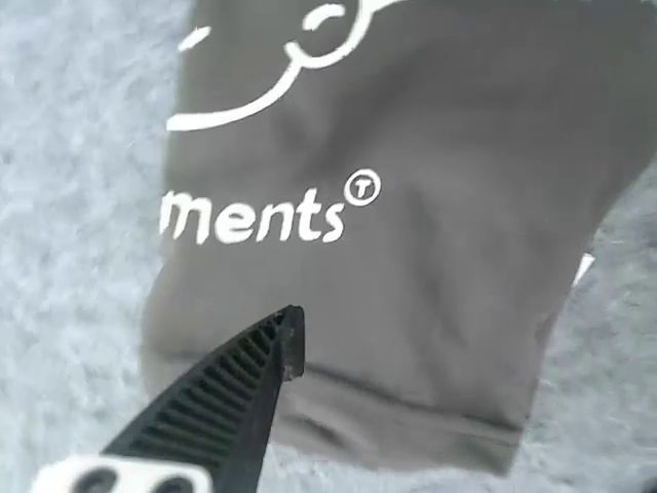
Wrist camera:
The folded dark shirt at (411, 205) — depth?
about 163 millimeters
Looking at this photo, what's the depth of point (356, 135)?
about 159 millimeters
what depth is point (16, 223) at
about 195 millimeters
